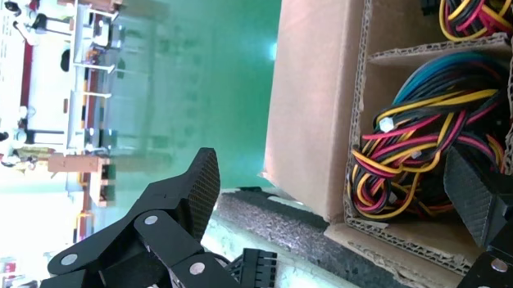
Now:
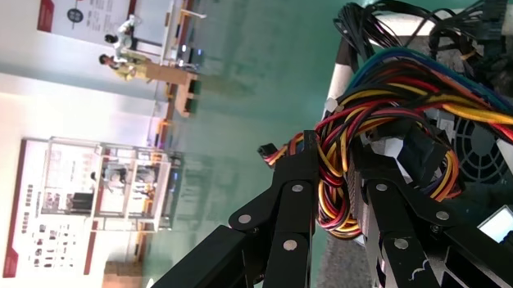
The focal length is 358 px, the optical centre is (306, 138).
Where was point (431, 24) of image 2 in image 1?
hidden
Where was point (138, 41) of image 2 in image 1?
[35, 132]
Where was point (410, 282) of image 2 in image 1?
on the gripper
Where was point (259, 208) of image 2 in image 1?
on the gripper
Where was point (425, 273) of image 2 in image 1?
on the gripper
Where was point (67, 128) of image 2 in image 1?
out of view
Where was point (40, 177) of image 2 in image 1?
out of view
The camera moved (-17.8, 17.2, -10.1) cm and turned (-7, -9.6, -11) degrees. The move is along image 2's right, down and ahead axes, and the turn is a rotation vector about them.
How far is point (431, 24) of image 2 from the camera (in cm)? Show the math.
Match in image 1: hidden, so can't triangulate
Estimated depth ≈ 38.9 cm
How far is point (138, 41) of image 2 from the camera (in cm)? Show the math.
Match in image 1: (35, 132)
Lens distortion: small
With the camera's turn undone = (35, 132) rotated by (7, 9.6, 11) degrees = (125, 49)
Disparity in x = 125 - 138 = -13 px
Pixels from centre = 125 - 306 = -181 px
Depth = (focal length × move right - pixels from centre × move ahead) / disparity = (358 × (-17.8) - (-181) × (-10.1)) / (-13) = (-6372.4 - 1828.1) / (-13) = -8200.5 / (-13) = 630.8 cm
